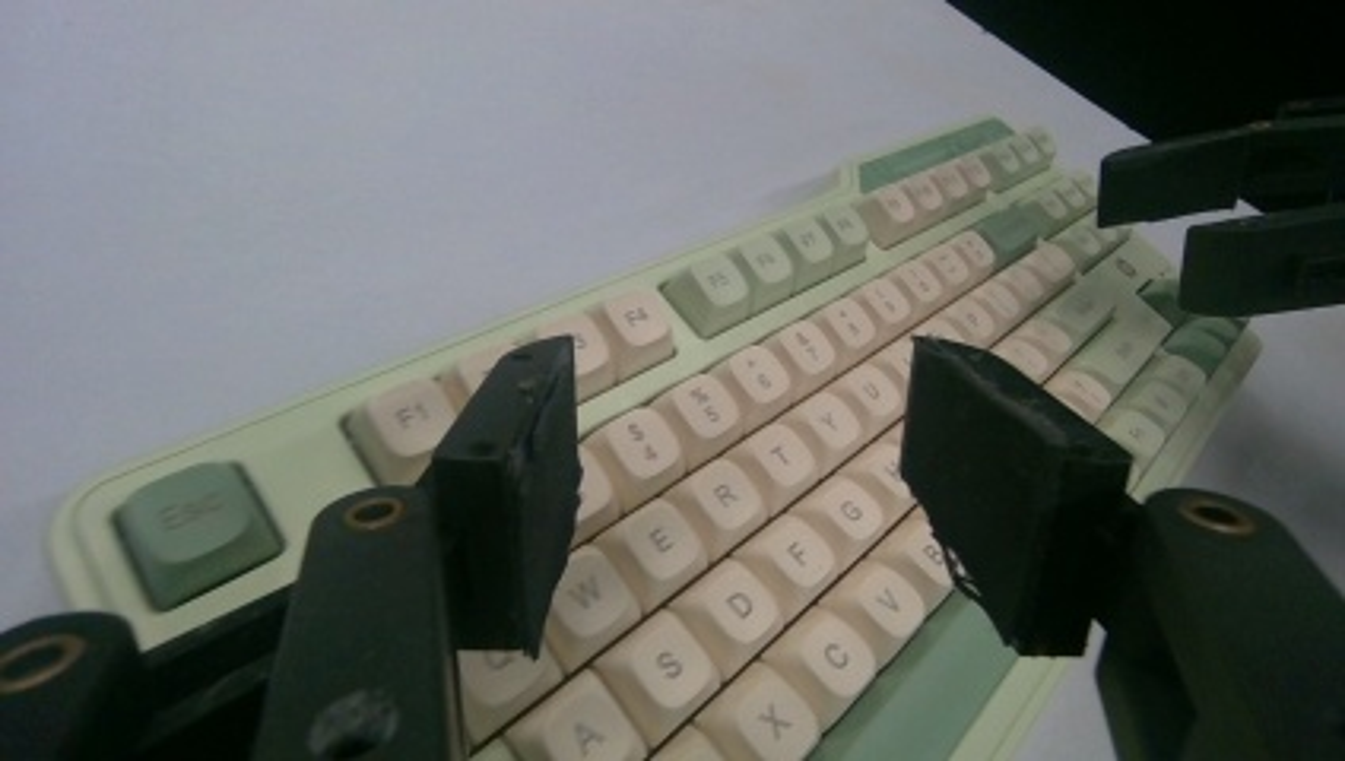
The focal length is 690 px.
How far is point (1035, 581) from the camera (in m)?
0.073
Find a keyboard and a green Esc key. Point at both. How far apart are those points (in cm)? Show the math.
Keyboard: at (769, 632), depth ≈ 13.4 cm
Green Esc key: at (195, 524), depth ≈ 10.7 cm
Difference in the image plane ≈ 9.7 cm
Depth difference = 13.4 − 10.7 = 2.7 cm
Total distance = √(difference in the image plane² + depth difference²) = √(9.7² + 2.7²) = 10.1 cm
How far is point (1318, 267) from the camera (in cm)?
16.0
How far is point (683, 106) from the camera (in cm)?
30.6
